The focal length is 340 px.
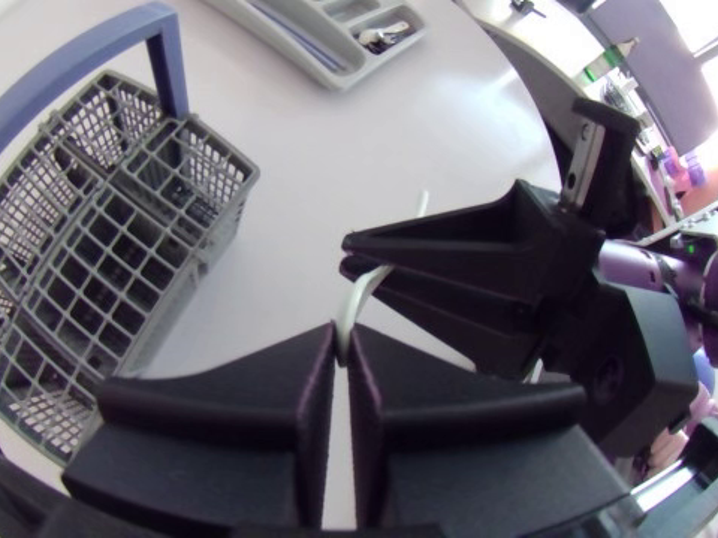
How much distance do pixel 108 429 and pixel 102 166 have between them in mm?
183

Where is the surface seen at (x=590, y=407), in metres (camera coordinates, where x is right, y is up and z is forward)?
(0.093, -0.057, 0.105)

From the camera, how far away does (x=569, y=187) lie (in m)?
0.12

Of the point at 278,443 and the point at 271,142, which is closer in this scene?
the point at 278,443

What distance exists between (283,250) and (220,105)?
0.576 ft

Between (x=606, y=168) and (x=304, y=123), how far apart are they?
0.32 m

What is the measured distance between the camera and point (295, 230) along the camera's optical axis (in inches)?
12.60

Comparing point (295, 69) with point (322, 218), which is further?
point (295, 69)

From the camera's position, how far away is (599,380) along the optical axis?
0.343 ft

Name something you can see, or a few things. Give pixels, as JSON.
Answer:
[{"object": "thin handle", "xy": [358, 305]}]

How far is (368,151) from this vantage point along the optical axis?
1.239 ft

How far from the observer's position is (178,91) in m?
0.15

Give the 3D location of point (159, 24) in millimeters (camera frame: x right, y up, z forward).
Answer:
(-83, 101, 96)

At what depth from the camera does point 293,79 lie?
0.36 meters

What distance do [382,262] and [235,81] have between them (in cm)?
32.4

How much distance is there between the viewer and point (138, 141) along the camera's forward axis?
0.521 ft

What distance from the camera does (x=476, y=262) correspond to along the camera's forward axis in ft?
0.38
